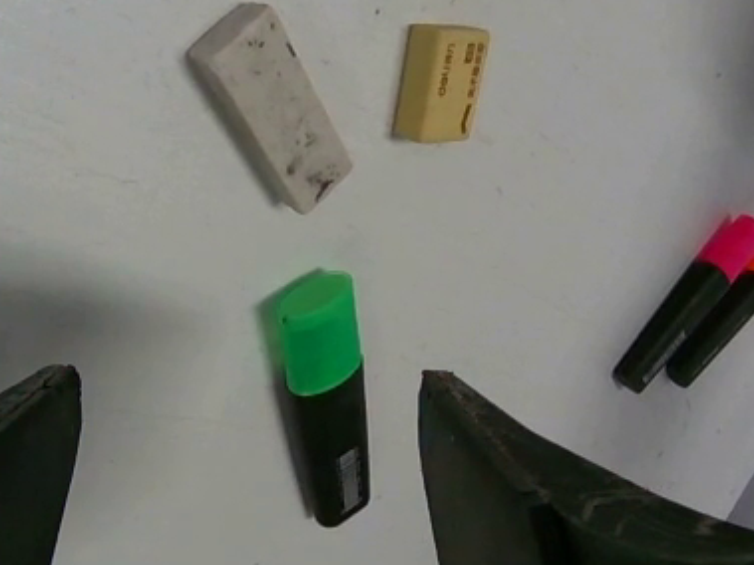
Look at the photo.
gripper axis vs the grey eraser: inside 0.04 metres? Reply YES or NO.
YES
Looking at the image, how far left or right of the fingertips is the green-capped highlighter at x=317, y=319 (meters)? Round it. Count right as positive.
0.02
tcp to the green-capped highlighter along the approach axis, how far
Measure in meters. Round it.
0.06
What's the depth of the grey eraser in this frame (meters)? Round it.
0.18
